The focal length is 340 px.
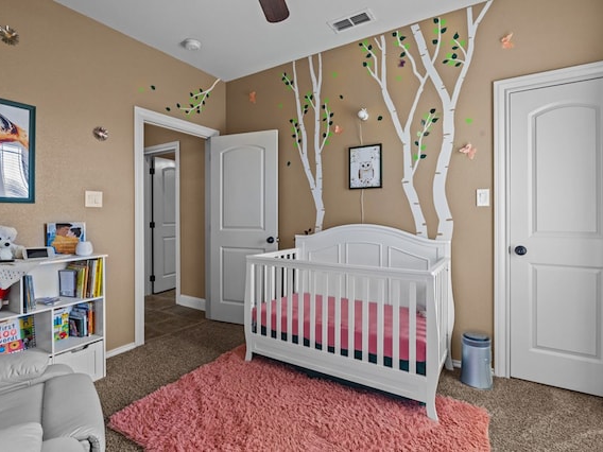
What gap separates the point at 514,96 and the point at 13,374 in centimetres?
311

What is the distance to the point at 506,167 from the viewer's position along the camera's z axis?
2297 mm

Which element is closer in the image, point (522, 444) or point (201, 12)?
point (522, 444)

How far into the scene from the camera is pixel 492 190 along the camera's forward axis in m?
2.35

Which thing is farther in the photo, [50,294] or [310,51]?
[310,51]

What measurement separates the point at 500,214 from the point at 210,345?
2454mm

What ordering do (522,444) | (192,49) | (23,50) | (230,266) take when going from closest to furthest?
(522,444) → (23,50) → (192,49) → (230,266)

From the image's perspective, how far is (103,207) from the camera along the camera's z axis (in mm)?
2640

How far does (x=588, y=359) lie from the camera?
208 centimetres

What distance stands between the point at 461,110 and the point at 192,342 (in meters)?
2.84

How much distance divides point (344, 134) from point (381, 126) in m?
0.34

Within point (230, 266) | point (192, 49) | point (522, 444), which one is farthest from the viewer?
point (230, 266)

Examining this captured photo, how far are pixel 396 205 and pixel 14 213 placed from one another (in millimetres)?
2641

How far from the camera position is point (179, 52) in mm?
3071

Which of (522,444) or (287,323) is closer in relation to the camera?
(522,444)

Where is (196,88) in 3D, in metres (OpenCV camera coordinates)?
(-1.05, -1.38, 3.39)

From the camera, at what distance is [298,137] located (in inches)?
126

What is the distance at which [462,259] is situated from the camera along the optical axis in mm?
2463

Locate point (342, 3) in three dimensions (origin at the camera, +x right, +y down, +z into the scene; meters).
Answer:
(0.29, -1.57, 2.39)

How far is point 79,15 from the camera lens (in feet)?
8.09

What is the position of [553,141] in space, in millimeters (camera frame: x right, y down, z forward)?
(1602, -537, 2163)

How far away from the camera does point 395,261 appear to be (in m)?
2.58

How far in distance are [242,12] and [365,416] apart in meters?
2.78
